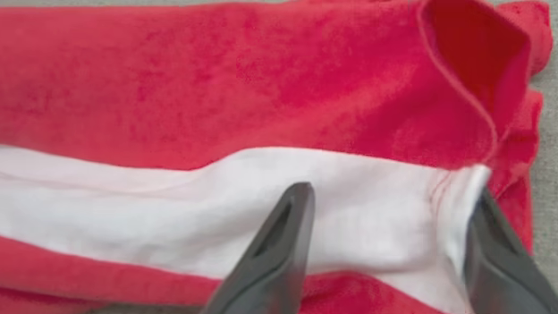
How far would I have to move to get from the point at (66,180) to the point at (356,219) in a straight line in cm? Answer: 8.3
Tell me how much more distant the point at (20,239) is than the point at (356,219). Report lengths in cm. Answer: 2.5
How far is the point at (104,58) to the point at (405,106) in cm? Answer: 8.6
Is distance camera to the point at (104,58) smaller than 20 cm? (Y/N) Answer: Y.
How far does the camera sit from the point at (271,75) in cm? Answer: 12.3
